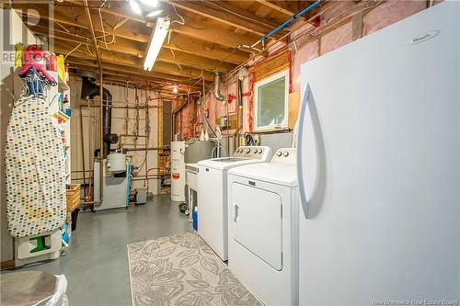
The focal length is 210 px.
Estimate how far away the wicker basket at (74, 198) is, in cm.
258.8
